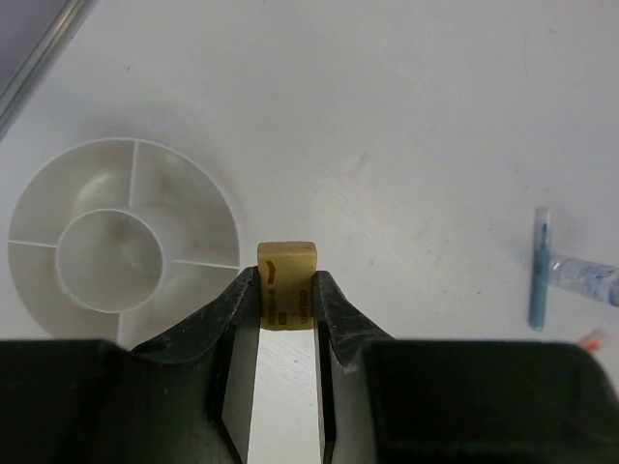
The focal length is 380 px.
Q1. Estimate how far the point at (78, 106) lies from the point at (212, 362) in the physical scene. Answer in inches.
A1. 13.0 in

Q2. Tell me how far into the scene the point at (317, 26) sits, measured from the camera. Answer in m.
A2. 0.328 m

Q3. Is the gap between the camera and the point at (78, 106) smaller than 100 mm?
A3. no

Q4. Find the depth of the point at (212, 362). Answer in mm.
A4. 71 mm

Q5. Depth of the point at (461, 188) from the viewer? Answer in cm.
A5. 35.6 cm

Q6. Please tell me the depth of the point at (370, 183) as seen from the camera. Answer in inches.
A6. 13.7 in

